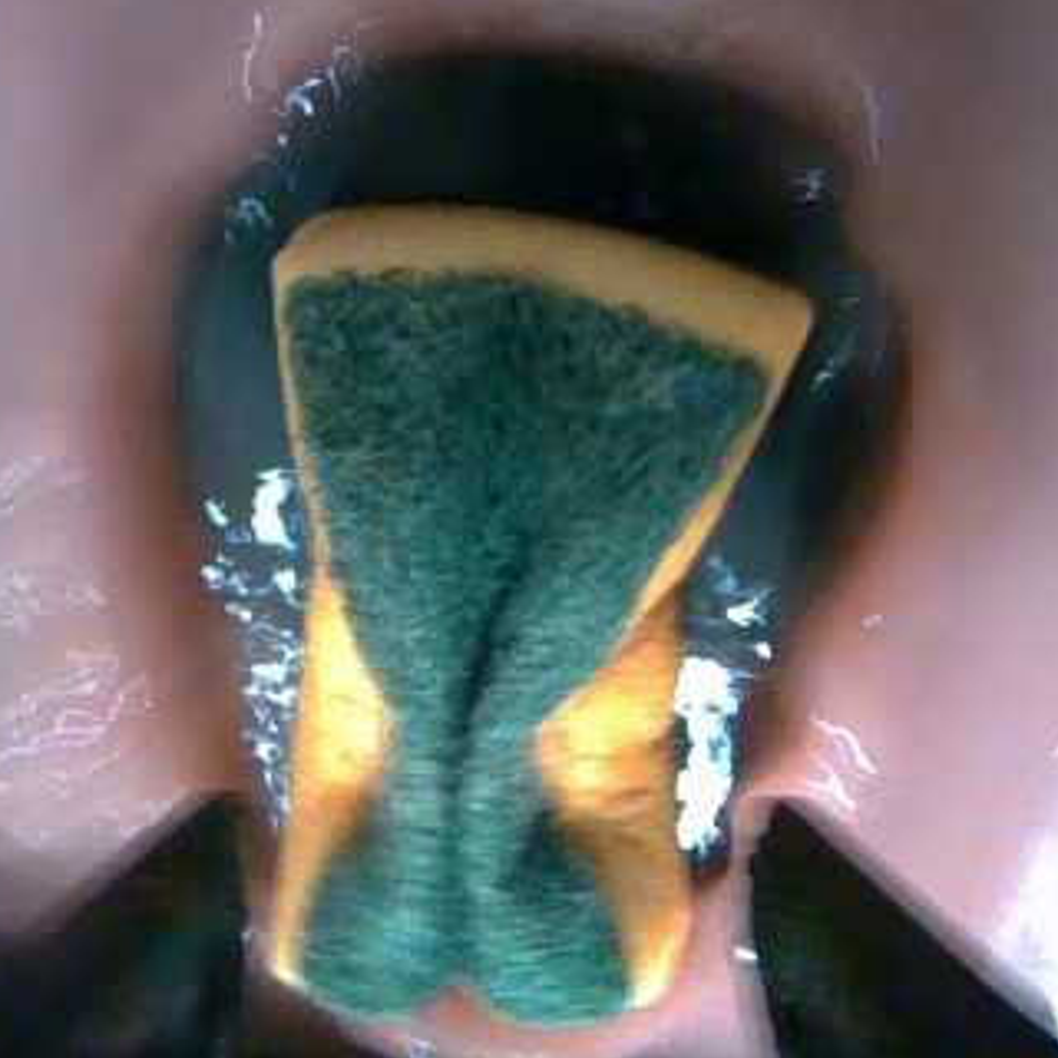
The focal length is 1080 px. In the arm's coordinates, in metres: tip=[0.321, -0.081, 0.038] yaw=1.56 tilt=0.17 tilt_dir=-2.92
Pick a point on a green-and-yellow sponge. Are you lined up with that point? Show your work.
Green-and-yellow sponge: at (507, 603)
Spot straight below the gripper: (495, 778)
Offset right in the image ≈ 0.001 m
Offset up in the image ≈ 0.019 m
Image right, in the arm's axes = (cos(yaw), sin(yaw)) = (cos(1.56), sin(1.56)) = (0.011, 1.000)
Image up, in the arm's axes = (-sin(yaw), cos(yaw)) = (-1.000, 0.011)
Move = offset right × image right + offset up × image up = 0.001 × (0.011, 1.000) + 0.019 × (-1.000, 0.011) = (-0.019, 0.001) m
New position = tip + move = (0.321, -0.081) + (-0.019, 0.001) = (0.302, -0.080) m
Distance to move = √((-0.019)² + 0.001²) = 0.019 m
Lined up (within 0.02 m)? 0.019 < 0.02, so yes
